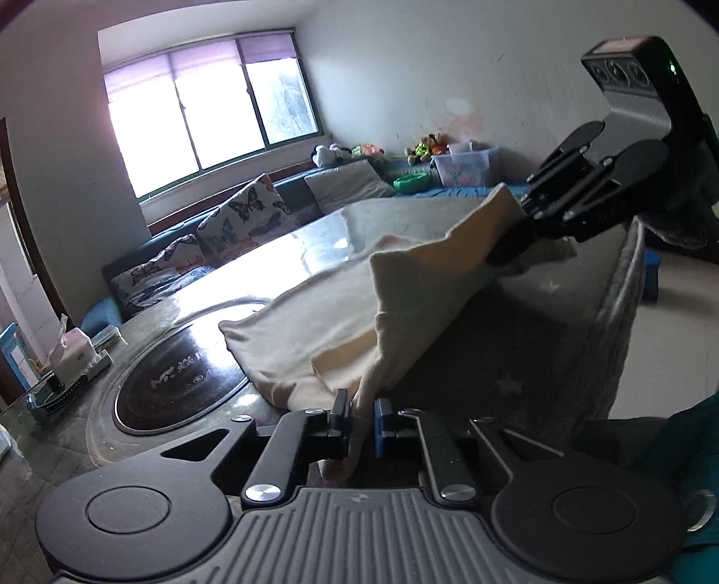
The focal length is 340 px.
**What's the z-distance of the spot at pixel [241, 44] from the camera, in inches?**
90.8 inches.

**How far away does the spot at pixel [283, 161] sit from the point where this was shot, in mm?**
2905 millimeters.

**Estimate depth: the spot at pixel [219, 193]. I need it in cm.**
239.0 centimeters.

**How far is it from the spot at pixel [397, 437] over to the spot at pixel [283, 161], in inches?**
128.9 inches.

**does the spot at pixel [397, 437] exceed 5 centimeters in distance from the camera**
Yep.

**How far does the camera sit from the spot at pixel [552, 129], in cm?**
161.5 centimeters.

